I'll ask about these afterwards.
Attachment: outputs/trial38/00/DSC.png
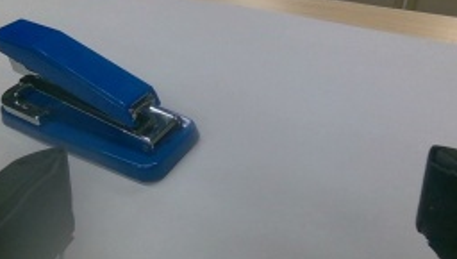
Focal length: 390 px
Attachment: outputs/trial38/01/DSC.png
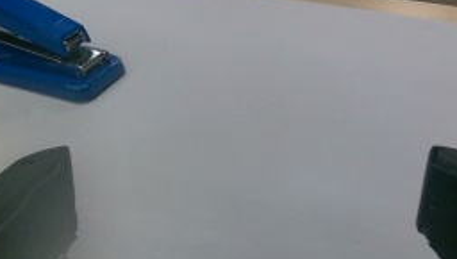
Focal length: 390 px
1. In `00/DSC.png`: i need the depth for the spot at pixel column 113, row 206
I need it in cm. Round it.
Roughly 19 centimetres
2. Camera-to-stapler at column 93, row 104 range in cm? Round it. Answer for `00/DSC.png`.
Roughly 21 centimetres
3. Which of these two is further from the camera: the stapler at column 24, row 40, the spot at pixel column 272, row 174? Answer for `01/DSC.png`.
The stapler at column 24, row 40
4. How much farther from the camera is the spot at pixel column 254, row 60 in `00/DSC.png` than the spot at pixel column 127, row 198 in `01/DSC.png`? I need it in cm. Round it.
11 centimetres
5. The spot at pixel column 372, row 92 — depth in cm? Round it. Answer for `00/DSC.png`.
Roughly 26 centimetres
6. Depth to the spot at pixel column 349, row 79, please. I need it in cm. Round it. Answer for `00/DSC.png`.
Roughly 27 centimetres
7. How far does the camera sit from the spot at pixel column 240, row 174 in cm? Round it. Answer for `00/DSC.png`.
Roughly 21 centimetres
